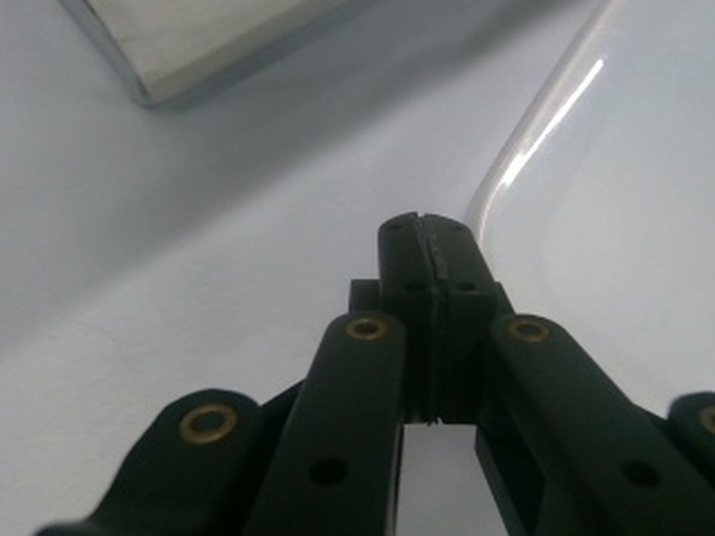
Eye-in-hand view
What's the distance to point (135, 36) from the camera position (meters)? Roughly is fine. About 0.16 meters
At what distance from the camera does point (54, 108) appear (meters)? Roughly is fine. About 0.17 meters
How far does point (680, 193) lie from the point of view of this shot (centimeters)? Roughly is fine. About 16 centimeters
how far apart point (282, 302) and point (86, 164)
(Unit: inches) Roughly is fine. About 3 inches
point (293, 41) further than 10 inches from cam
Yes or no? No
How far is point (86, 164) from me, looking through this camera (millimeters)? About 165 millimeters
